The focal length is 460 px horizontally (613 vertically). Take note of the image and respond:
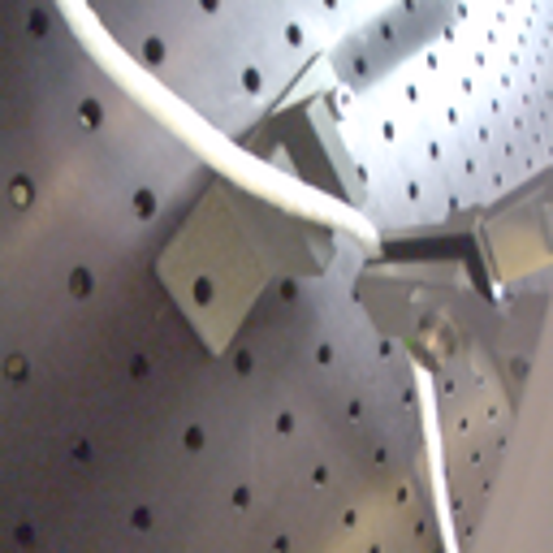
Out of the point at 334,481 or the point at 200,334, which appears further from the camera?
the point at 334,481

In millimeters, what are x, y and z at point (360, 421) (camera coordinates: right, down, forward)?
(32, 43, 178)

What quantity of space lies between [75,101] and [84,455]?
0.07 meters

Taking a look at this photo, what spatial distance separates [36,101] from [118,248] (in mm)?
38

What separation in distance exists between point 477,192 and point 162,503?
7.76 inches

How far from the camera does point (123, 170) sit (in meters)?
0.12

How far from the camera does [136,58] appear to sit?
121 mm

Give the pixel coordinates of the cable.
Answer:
[261,179]

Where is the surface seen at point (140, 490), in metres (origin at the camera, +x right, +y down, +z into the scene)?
(-0.041, 0.047, 0.124)

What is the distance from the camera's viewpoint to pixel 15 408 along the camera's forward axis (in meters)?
0.10

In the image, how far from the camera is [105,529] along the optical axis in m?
0.12

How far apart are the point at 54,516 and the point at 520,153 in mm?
296

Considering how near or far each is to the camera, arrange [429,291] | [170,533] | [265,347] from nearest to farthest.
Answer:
[429,291], [170,533], [265,347]

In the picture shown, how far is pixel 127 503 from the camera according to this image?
0.398 ft

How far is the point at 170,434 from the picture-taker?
130 mm

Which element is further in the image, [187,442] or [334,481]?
[334,481]

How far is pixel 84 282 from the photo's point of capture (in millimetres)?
124

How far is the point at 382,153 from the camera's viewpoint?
183 mm
